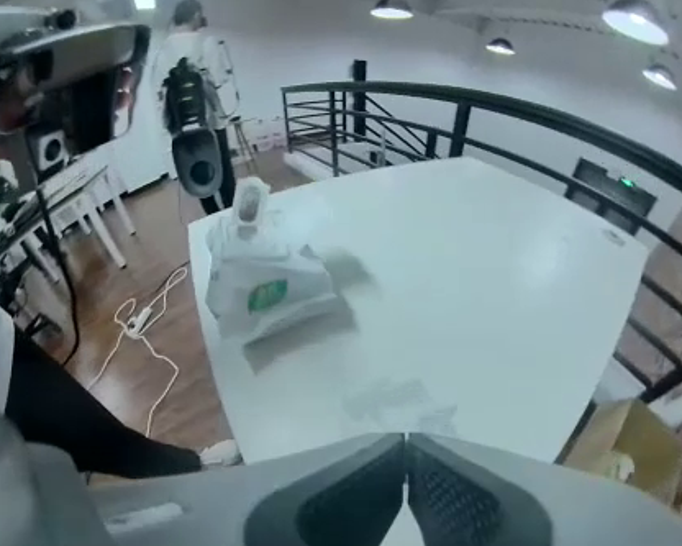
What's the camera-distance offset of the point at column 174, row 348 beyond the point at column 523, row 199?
The point at column 174, row 348 is 78.9 cm farther back.
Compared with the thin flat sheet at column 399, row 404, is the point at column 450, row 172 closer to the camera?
no
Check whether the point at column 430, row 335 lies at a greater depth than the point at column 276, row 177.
no
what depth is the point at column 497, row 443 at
It's roughly 13.7 cm from the lens.
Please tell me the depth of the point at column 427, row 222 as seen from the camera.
Somewhere near 40.4 cm.
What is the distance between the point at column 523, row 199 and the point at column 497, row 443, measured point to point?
55.9 cm or so.
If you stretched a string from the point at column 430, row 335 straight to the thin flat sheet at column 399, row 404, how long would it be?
~8.0 cm
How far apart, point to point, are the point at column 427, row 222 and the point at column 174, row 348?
Best guess: 145.4 cm.
